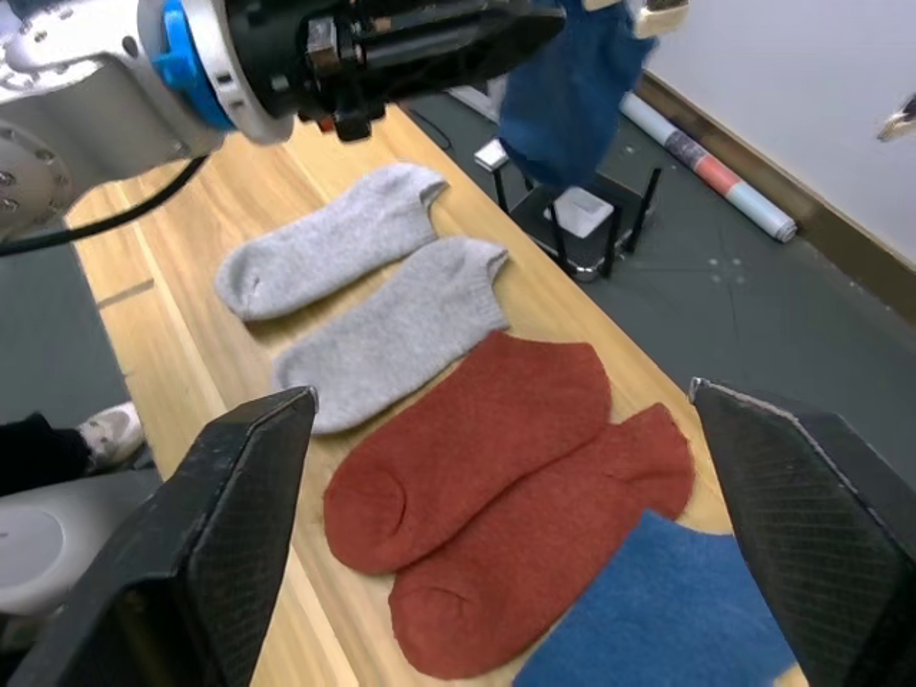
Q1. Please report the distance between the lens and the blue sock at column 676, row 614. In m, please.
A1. 0.275 meters

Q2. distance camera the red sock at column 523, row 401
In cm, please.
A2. 33.5 centimeters

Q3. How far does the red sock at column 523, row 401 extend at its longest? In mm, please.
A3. 190 millimeters

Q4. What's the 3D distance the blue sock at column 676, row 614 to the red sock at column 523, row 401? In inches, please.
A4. 5.3 inches

